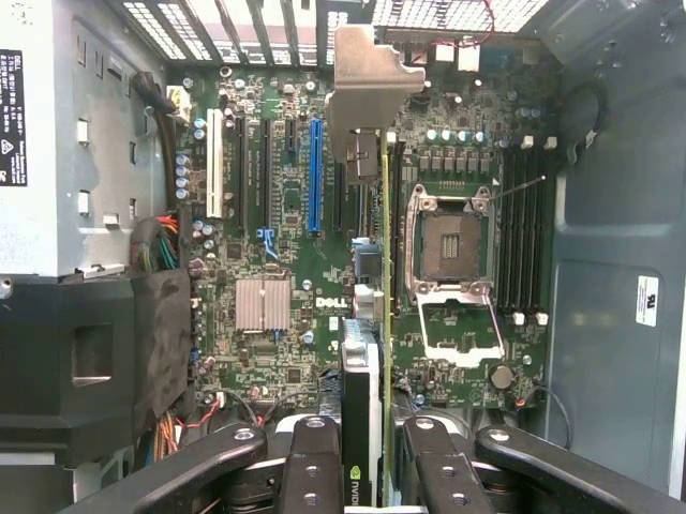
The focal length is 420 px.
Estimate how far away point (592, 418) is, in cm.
30.8
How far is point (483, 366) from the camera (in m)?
0.370
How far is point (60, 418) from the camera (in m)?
0.212
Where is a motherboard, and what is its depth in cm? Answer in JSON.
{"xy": [286, 265], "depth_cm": 35.6}
